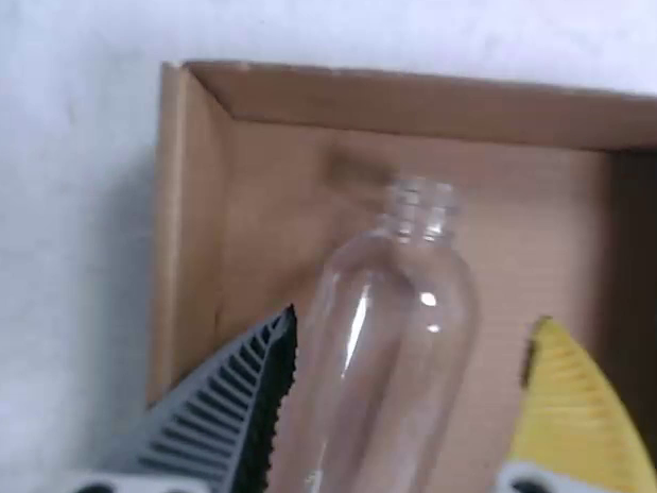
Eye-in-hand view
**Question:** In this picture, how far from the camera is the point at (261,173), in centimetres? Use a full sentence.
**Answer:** The camera depth at the point at (261,173) is 13.9 centimetres.

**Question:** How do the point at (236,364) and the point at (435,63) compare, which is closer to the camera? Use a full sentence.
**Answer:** Between the point at (236,364) and the point at (435,63), the one more in the foreground is the point at (236,364).

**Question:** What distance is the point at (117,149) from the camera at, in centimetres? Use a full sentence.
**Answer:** The distance between the lens and the point at (117,149) is 14.2 centimetres.

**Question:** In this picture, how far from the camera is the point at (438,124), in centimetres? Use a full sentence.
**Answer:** Along the camera's viewing axis, the point at (438,124) is 12.7 centimetres out.

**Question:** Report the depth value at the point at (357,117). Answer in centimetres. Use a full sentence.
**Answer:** The distance between the camera and the point at (357,117) comes out to 12.5 centimetres.

